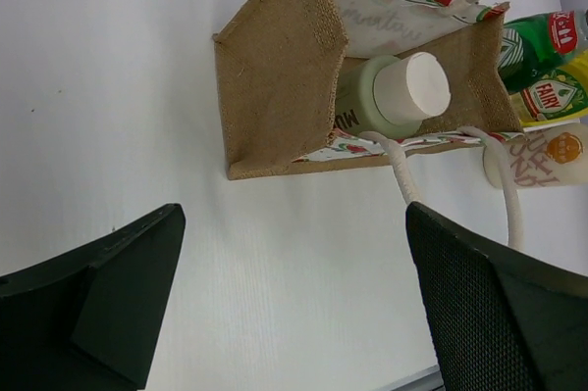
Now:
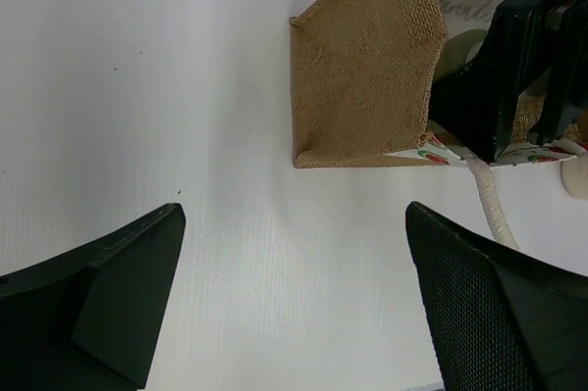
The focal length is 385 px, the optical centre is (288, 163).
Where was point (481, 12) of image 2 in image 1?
[390, 22]
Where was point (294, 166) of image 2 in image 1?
[228, 178]
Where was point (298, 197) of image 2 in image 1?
[236, 209]
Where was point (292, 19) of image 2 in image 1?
[214, 35]
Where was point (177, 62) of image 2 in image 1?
[99, 84]
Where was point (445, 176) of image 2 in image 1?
[377, 176]
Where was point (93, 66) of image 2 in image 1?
[7, 92]
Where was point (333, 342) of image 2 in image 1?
[283, 349]
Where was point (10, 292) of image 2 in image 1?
on the gripper
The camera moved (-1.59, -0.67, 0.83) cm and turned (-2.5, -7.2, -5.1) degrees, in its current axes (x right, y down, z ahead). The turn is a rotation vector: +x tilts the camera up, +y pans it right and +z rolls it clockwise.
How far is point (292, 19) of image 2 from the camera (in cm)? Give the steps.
Match in image 1: (214, 35)
Lens distortion: small
Without the rotation = (214, 35) rotated by (2.5, 7.2, 5.1) degrees = (275, 14)
Shift in x = 275 - 292 = -17 px
Pixels from centre = 275 - 288 = -13 px
Depth = (focal length × move right - pixels from centre × move ahead) / shift = (385 × (-1.59) - (-13) × 0.83) / (-17) = (-612.15 - (-10.79)) / (-17) = -601.36 / (-17) = 35.4 cm
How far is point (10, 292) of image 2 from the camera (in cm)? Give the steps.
Match in image 1: it moves with the camera, so can't triangulate
Depth by eye ≈ 6.8 cm
